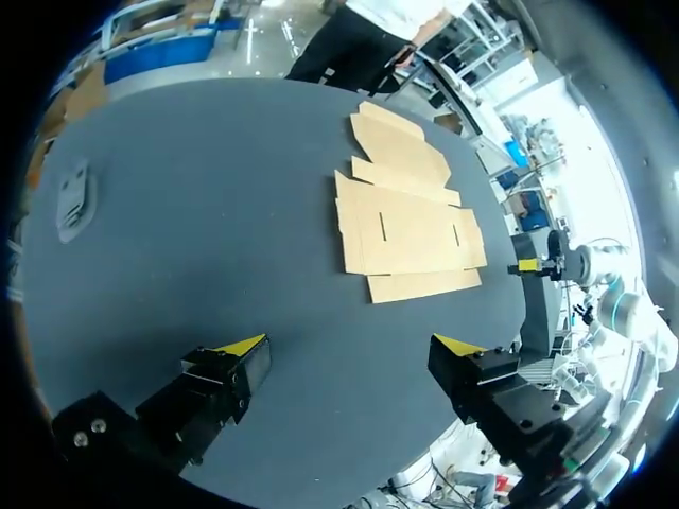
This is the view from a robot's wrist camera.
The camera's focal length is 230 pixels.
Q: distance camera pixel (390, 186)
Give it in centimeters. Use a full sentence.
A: From the look of it, pixel (390, 186) is 34.8cm from the camera.
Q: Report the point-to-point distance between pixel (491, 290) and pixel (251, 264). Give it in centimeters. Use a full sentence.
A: The real-world distance between pixel (491, 290) and pixel (251, 264) is approximately 51.3cm.
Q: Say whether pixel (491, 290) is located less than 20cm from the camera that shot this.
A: Nope
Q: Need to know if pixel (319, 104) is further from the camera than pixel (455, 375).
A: Yep
